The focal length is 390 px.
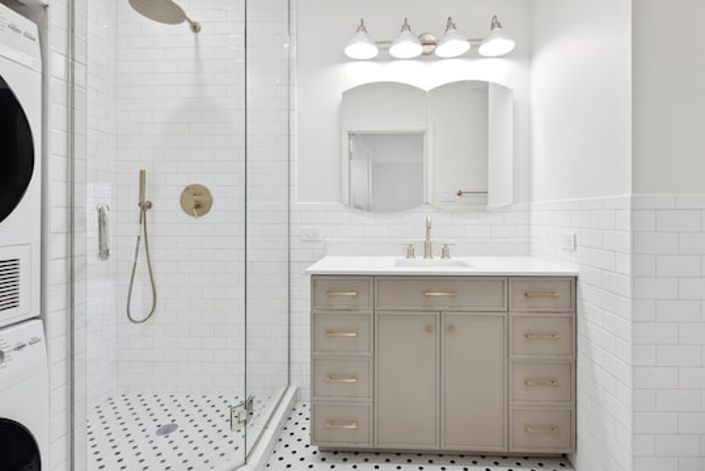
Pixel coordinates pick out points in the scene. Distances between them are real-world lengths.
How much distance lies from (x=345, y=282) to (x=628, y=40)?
5.00 ft

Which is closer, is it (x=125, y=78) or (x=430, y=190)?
(x=125, y=78)

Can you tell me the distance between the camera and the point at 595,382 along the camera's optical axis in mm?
1649

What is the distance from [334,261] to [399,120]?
0.99 meters

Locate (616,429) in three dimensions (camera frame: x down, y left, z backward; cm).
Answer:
(76, -104, -150)

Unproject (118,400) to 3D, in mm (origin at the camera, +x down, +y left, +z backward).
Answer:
(613, 869, -1529)

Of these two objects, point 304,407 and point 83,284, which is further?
point 304,407

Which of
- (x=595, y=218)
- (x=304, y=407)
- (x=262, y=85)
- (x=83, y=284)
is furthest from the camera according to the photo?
(x=304, y=407)

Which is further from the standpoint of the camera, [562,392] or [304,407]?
[304,407]

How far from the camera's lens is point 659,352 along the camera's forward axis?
1399 mm

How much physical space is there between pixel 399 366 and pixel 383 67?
178cm

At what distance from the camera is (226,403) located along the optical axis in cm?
178

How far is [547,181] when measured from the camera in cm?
212

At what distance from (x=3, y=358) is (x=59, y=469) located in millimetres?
480

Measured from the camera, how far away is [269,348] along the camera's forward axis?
7.28ft

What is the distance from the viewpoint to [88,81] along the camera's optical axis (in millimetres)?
1358

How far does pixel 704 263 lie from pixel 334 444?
175 centimetres

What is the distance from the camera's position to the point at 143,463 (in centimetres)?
154

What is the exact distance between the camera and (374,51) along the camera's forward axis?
7.68 ft

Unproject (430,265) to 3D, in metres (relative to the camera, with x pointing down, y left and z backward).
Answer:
(0.17, -0.46, -2.25)

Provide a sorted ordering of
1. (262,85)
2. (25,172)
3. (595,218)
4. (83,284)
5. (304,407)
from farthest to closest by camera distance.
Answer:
1. (304,407)
2. (262,85)
3. (595,218)
4. (83,284)
5. (25,172)

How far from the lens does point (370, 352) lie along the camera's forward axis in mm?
1912

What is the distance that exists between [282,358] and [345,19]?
216 cm
